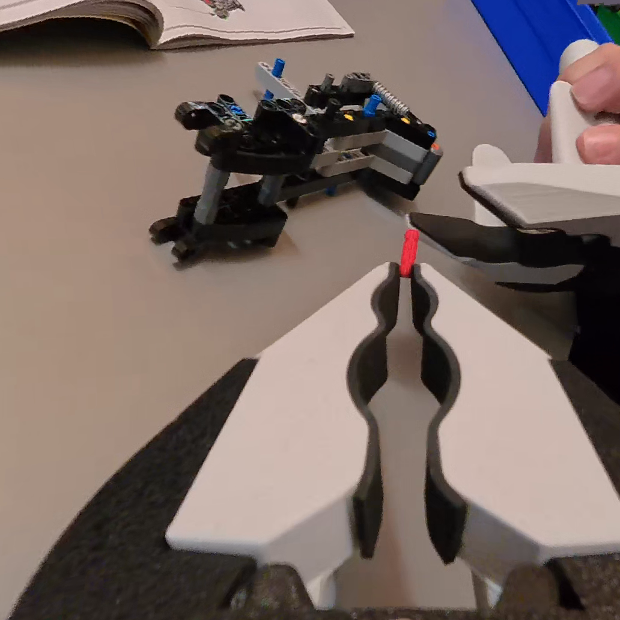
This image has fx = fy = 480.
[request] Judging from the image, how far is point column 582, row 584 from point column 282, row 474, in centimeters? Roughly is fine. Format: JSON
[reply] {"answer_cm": 4}
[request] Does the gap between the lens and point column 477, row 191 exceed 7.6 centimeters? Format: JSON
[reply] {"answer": true}
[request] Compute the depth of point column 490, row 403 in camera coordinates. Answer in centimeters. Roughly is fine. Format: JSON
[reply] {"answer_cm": 8}
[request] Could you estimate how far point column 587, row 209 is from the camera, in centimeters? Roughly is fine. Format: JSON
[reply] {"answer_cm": 14}
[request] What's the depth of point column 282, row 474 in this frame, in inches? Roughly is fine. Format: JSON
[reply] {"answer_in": 3}
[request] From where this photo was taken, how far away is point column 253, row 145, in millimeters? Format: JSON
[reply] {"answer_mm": 177}
